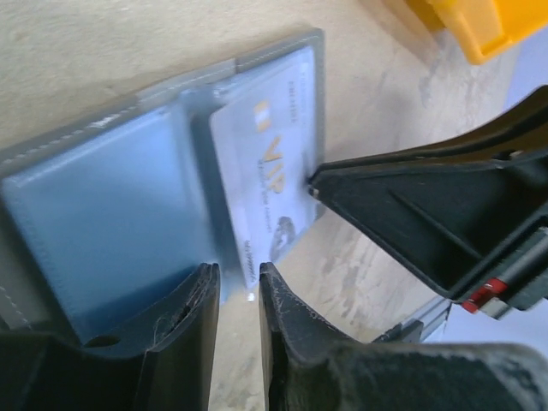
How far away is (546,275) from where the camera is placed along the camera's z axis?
152 mm

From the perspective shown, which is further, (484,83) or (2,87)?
(484,83)

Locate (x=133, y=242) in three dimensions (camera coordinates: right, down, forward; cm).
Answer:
(-4.4, 1.1, 11.1)

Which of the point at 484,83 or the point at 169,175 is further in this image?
the point at 484,83

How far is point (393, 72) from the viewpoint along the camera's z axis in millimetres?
254

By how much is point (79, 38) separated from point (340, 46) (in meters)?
0.137

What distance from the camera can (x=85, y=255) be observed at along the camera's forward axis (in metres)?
0.100

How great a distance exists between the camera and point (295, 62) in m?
0.152

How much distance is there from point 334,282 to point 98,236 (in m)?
0.198

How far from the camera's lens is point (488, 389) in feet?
0.101

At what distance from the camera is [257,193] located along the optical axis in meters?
0.151

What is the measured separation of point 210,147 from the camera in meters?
0.124

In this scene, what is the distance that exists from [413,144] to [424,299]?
0.928ft

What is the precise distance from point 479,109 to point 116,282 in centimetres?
49.1

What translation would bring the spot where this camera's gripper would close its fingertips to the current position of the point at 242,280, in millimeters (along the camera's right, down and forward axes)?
(1, 7, 15)

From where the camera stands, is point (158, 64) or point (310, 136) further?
point (310, 136)

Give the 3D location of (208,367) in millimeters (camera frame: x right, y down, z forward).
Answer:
(-21, 52, 116)

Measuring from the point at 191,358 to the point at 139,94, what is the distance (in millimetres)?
81

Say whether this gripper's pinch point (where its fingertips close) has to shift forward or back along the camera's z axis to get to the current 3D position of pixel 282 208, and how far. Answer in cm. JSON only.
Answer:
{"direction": "forward", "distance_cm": 2.4}

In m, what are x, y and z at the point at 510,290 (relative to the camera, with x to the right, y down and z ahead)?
(0.101, 0.036, 0.161)

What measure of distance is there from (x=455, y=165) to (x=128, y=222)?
0.129 metres

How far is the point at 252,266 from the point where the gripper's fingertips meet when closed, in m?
0.015

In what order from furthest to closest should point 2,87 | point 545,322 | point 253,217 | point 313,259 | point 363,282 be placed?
point 545,322 > point 363,282 > point 313,259 > point 253,217 > point 2,87

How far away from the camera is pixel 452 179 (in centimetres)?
16.0

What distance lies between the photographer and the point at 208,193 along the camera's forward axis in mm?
133

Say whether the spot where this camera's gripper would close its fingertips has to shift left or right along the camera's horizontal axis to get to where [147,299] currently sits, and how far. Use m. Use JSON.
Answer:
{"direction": "left", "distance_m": 0.028}

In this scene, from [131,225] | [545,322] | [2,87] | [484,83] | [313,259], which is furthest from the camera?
[545,322]
